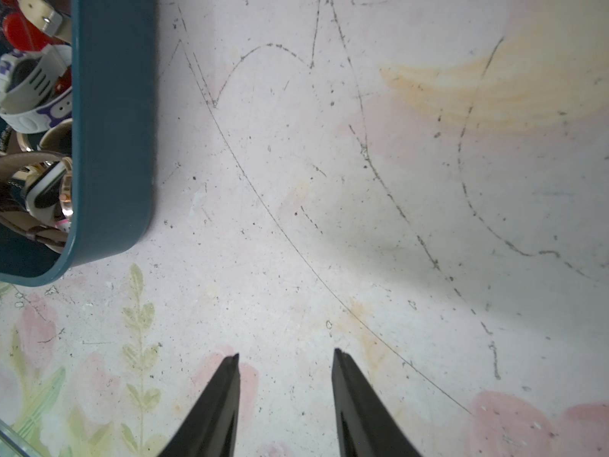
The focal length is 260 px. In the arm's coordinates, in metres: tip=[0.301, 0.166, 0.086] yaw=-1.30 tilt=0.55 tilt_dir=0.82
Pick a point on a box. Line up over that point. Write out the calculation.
Box: at (112, 138)
Going straight down, the gripper lands at: (319, 307)
Gap right in the picture ≈ -0.119 m
Gap up in the picture ≈ 0.098 m
Picture right, in the arm's axes = (cos(yaw), sin(yaw)) = (cos(-1.30), sin(-1.30)) = (0.267, -0.964)
Picture up, in the arm's axes = (-sin(yaw), cos(yaw)) = (0.964, 0.267)
Move = gap right × picture right + gap up × picture up = -0.119 × (0.267, -0.964) + 0.098 × (0.964, 0.267) = (0.063, 0.141) m
Goal = tip + move = (0.301, 0.166) + (0.063, 0.141) = (0.364, 0.307) m
Distance to move = √(0.063² + 0.141²) = 0.154 m
Lined up to begin with (within 0.02 m)? 0.154 ≥ 0.02, so no
